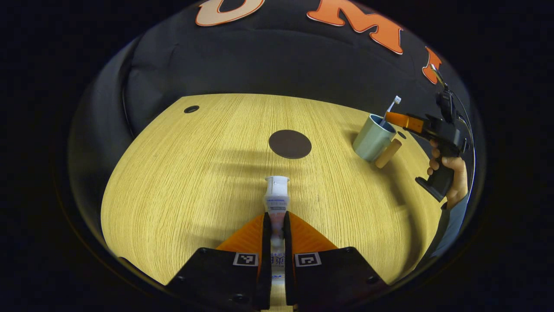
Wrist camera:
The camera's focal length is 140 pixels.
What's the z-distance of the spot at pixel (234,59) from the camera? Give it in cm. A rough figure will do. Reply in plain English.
The z-distance from the camera to the spot at pixel (234,59) is 36 cm.

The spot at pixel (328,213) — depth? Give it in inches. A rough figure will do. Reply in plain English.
The depth of the spot at pixel (328,213) is 9 in.

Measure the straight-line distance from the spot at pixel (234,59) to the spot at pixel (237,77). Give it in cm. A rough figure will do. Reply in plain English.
Measured point to point, the spot at pixel (234,59) and the spot at pixel (237,77) are 9 cm apart.

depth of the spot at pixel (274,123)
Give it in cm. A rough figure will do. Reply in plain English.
In camera coordinates, the spot at pixel (274,123) has a depth of 41 cm.

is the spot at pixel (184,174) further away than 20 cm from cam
yep

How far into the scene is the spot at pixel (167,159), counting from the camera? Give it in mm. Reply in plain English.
From where the picture was taken, the spot at pixel (167,159) is about 281 mm away.

